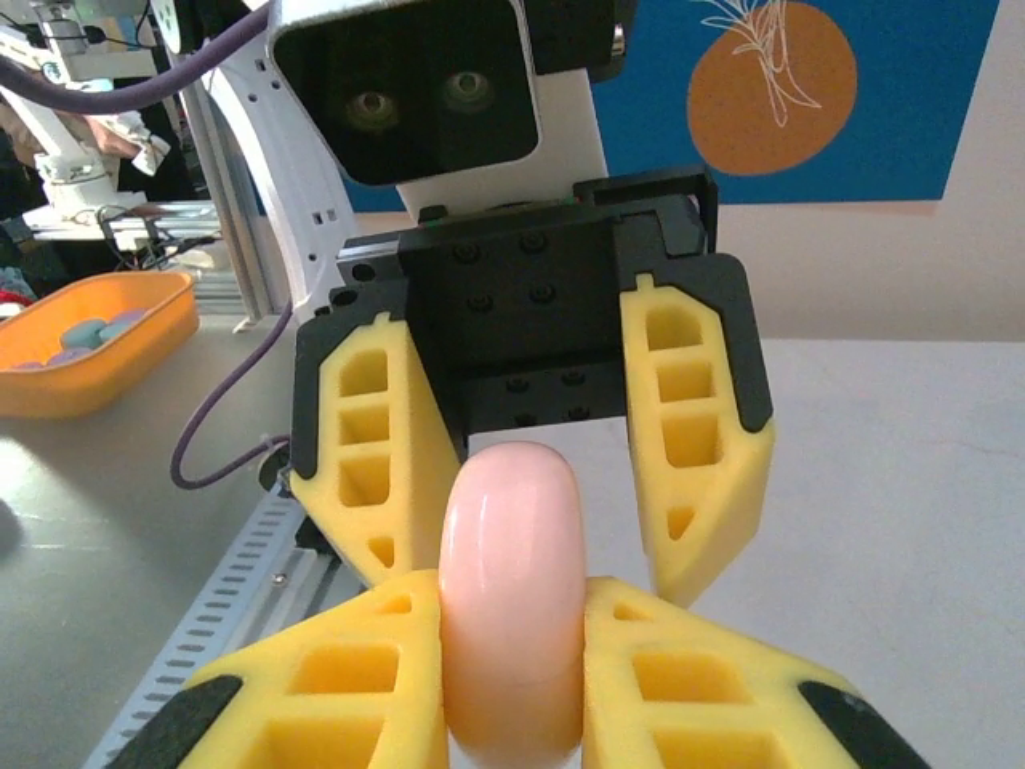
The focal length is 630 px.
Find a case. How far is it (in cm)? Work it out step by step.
Location: (511, 563)
Endpoints: (441, 605), (585, 605)
Apparent size = 585 − 441 = 144 px
True size ≈ 1.8 cm
Distance from the camera = focal length × true size ÷ apparent size = 630 × 1.8 ÷ 144 = 7.9 cm
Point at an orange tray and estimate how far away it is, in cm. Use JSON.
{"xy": [112, 374], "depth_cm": 62.8}
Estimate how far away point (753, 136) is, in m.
0.643
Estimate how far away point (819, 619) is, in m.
0.380
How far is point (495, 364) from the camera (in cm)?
17.3
